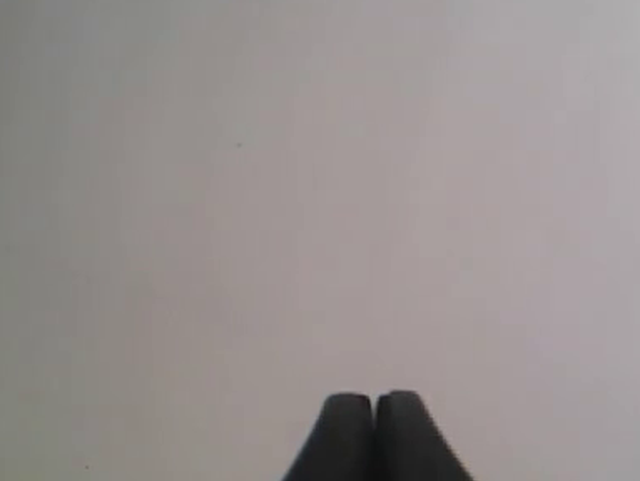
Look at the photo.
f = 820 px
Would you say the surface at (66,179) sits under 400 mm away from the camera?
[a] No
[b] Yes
[a]
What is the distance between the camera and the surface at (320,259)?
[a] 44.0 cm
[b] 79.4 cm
[b]
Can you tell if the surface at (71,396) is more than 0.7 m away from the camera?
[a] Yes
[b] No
[a]
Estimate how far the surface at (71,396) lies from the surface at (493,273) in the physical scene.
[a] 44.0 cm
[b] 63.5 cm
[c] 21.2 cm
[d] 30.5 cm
[a]
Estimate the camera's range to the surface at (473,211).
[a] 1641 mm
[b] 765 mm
[b]
